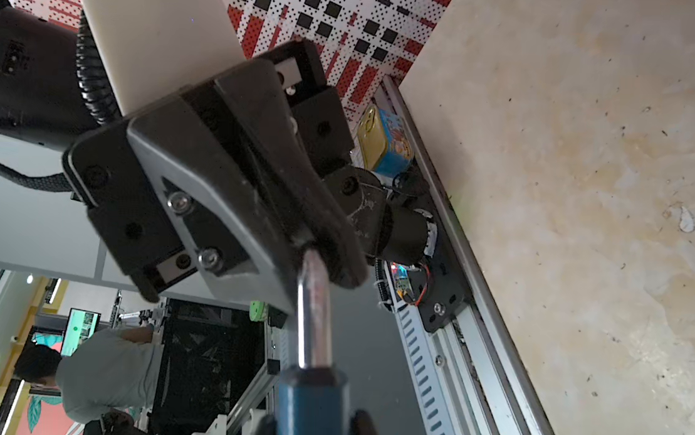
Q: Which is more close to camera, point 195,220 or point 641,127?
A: Of the two, point 195,220 and point 641,127, the one nearest the camera is point 195,220.
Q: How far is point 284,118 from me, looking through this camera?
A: The depth of point 284,118 is 11.6 centimeters.
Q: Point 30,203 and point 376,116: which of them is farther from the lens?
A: Of point 30,203 and point 376,116, the more remote from the camera is point 30,203.
